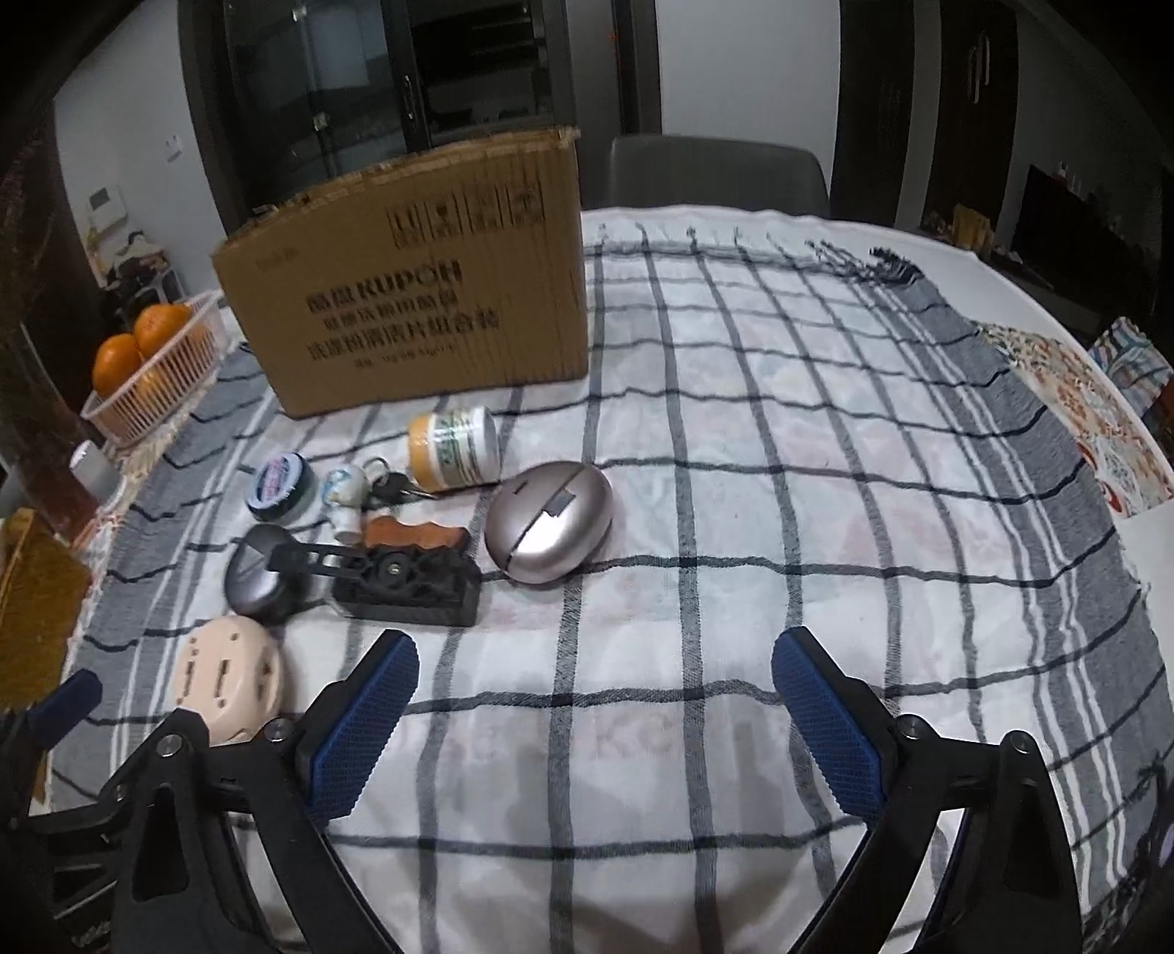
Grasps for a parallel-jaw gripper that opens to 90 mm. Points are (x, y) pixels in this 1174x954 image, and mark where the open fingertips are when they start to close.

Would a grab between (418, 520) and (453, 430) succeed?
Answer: Yes

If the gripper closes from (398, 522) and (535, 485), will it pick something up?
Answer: No

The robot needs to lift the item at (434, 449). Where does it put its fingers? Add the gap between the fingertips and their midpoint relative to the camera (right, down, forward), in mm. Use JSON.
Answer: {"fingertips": [[399, 483], [527, 450]], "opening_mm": 71, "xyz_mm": [-68, -20, 228]}

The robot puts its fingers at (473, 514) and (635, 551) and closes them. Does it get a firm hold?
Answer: Yes

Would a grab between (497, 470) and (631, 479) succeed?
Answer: No

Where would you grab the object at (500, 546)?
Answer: [[468, 519], [643, 537]]

